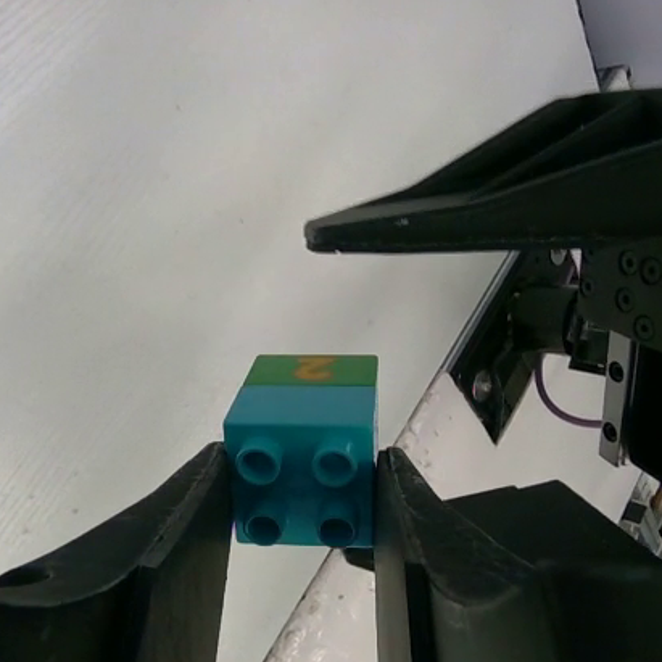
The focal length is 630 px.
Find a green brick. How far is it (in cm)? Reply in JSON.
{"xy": [271, 369], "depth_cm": 15.6}
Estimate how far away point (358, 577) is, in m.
0.497
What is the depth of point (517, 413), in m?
0.622
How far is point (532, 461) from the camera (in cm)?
66.4
